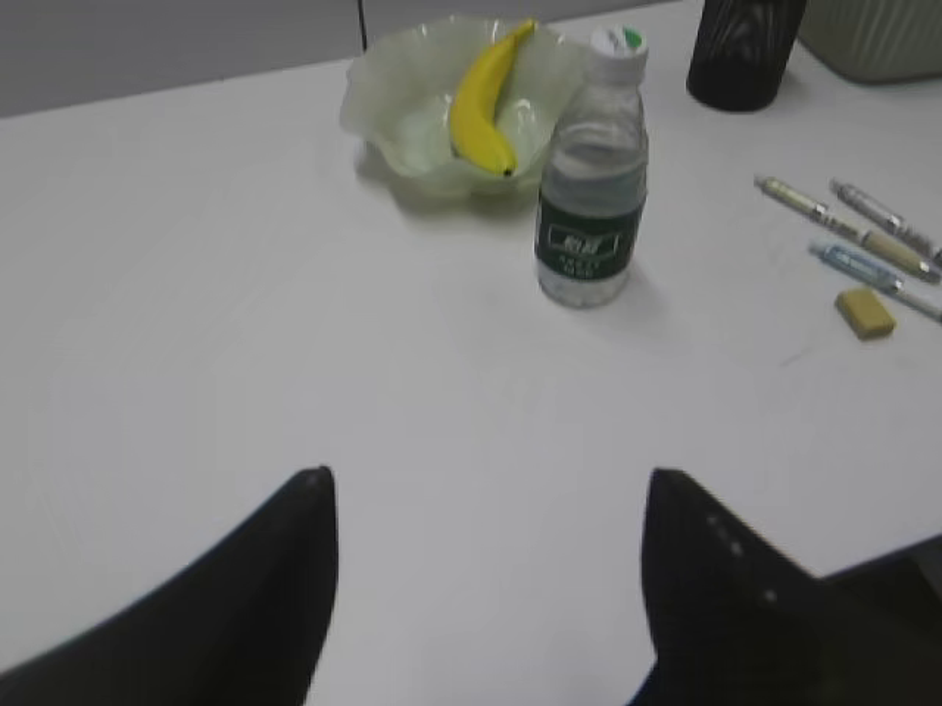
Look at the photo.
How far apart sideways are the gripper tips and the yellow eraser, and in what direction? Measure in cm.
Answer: Just about 24.5 cm right.
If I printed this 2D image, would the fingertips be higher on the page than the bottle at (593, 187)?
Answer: No.
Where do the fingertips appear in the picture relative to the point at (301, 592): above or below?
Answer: The fingertips appear above the point at (301, 592) in the picture.
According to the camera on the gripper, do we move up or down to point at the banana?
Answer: It has to go up to point at the banana.
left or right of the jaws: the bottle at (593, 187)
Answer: Pretty sure it's right.
